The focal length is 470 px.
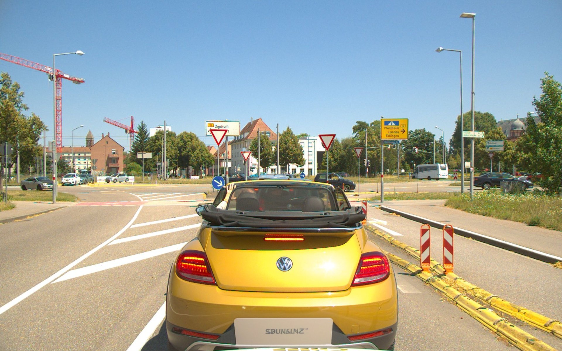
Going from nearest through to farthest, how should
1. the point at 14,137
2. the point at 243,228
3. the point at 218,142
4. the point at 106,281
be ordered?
the point at 243,228 → the point at 106,281 → the point at 218,142 → the point at 14,137

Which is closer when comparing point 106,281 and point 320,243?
point 320,243

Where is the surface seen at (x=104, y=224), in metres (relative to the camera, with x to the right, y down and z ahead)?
(-5.87, 1.60, 15.33)

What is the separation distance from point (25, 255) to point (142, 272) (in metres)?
3.45

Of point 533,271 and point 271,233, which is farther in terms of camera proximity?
point 533,271

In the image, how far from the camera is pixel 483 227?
503 inches

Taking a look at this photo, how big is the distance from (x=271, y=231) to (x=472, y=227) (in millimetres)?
10954

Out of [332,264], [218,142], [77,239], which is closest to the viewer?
[332,264]

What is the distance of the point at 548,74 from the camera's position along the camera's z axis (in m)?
23.7

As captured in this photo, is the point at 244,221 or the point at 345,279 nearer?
the point at 345,279

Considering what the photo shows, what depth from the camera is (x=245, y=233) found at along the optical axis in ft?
11.2

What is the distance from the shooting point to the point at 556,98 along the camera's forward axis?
78.2 ft

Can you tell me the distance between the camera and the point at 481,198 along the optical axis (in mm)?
19635

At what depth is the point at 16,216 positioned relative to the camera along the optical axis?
59.7 ft

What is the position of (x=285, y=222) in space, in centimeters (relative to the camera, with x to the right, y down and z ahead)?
(0, 37, 371)

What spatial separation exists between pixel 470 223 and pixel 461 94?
2137cm

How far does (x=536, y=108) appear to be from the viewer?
24.8 meters

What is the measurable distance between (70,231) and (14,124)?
25.1m

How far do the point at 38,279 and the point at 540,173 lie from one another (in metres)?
24.6

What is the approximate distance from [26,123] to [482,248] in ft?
114

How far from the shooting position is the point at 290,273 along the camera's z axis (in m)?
3.18

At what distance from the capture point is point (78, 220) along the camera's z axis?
1723cm

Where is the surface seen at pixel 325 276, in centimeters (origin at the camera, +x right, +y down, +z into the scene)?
(28, 68, 326)
